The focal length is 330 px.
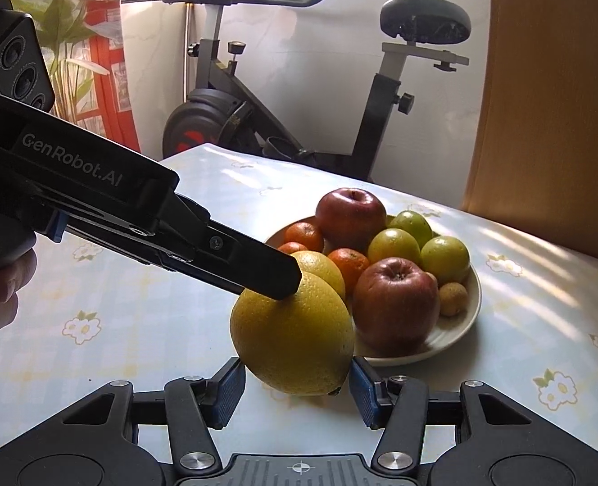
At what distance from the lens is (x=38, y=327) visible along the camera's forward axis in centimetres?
25.2

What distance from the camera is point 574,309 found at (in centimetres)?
26.1

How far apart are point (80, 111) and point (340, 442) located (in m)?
0.917

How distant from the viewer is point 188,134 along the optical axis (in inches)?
44.20

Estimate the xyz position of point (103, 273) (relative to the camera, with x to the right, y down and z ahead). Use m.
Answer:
(-0.212, 0.028, 0.321)

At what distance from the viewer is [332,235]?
314mm

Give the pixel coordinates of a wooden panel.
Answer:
(574,104)

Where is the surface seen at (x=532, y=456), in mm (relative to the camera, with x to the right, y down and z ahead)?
(47, 40, 44)

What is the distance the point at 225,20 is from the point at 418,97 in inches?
32.24

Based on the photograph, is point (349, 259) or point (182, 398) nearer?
point (182, 398)

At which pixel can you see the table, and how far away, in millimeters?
(155,320), 265 millimeters

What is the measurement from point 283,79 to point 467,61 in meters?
0.740

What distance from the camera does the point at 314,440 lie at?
178mm

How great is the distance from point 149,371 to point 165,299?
0.081 meters

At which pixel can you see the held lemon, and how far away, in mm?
[295, 336], 118 mm

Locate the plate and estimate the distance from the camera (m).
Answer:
(467, 322), 0.228 m

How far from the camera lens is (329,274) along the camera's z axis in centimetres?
23.4

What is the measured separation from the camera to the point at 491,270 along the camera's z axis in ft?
1.045

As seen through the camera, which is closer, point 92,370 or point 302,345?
point 302,345

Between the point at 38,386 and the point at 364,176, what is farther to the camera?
the point at 364,176

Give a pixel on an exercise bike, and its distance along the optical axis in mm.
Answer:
(375, 122), 794 mm

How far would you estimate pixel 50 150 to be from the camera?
0.240 ft
